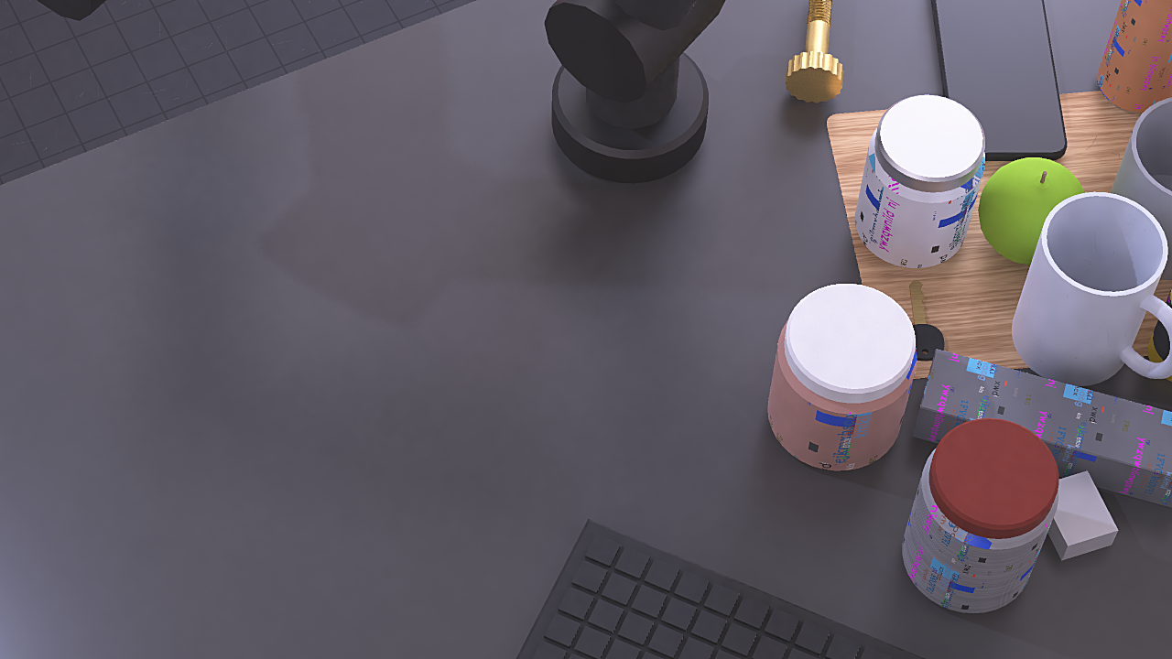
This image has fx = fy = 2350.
If I'm looking through this camera, how far away is the key at (923, 329)? Measure in cm.

about 149 centimeters

If I'm looking through this camera, how far away is the jar at (981, 515)? Measure in cm.

about 130 centimeters

If I'm looking through this camera, how far away is the mug at (1080, 317)? Measure in cm.

about 141 centimeters

If I'm looking through this camera, how far away is pixel (615, 64)? Measure in cm.

about 145 centimeters

